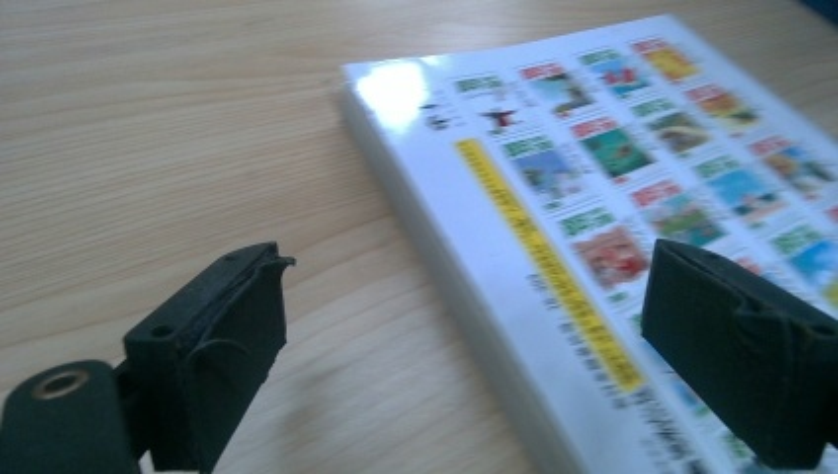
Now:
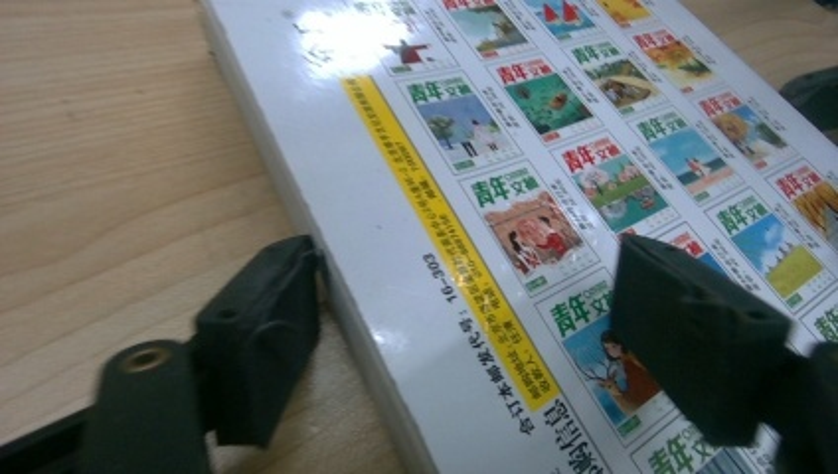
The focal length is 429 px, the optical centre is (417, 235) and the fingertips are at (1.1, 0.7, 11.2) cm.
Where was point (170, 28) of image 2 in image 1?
[310, 104]
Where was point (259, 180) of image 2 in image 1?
[388, 220]
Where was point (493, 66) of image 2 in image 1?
[568, 124]
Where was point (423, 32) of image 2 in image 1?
[510, 100]
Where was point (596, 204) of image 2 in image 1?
[664, 233]
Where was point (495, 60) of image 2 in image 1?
[569, 119]
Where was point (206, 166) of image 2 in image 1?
[347, 210]
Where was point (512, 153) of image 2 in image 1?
[591, 194]
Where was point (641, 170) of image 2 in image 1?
[701, 205]
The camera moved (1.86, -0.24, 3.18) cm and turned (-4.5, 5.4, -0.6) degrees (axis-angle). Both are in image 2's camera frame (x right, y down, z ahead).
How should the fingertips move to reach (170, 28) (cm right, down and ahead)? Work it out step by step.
Match in image 1: (310, 104)
Lens distortion: small
Without the rotation = (310, 104) rotated by (4.5, -5.4, 0.6) degrees = (264, 60)
Shift in x = 264 - 170 = 94 px
Pixels from centre = 264 - 417 = -153 px
Depth = (focal length * move right - pixels from centre * move ahead) / shift = (429 * 1.86 - (-153) * 3.18) / 94 = (797.94 - (-486.54)) / 94 = 1284.48 / 94 = 13.7 cm
Right of the camera ~ -8.0 cm
Down from the camera ~ -6.7 cm
Offset = (right, down, depth) - fingertips = (-8.0, -6.7, 13.7) - (1.1, 0.7, 11.2) = (-9.1, -7.4, 2.5) cm
Between the fingers? no
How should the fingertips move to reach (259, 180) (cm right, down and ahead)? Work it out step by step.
Match in image 1: (388, 220)
Lens distortion: small
Without the rotation = (388, 220) rotated by (4.5, -5.4, 0.6) degrees = (347, 185)
Shift in x = 347 - 259 = 88 px
Pixels from centre = 347 - 417 = -70 px
Depth = (focal length * move right - pixels from centre * move ahead) / shift = (429 * 1.86 - (-70) * 3.18) / 88 = (797.94 - (-222.6)) / 88 = 1020.54 / 88 = 11.6 cm
Right of the camera = (x - centre x) * depth / focal length = (259 - 417) * 11.6 / 429 = -4.3 cm
Down from the camera = (y - centre y) * depth / focal length = (180 - 235) * 11.6 / 429 = -1.5 cm
Offset = (right, down, depth) - fingertips = (-4.3, -1.5, 11.6) - (1.1, 0.7, 11.2) = (-5.4, -2.2, 0.4) cm
Between the fingers? no
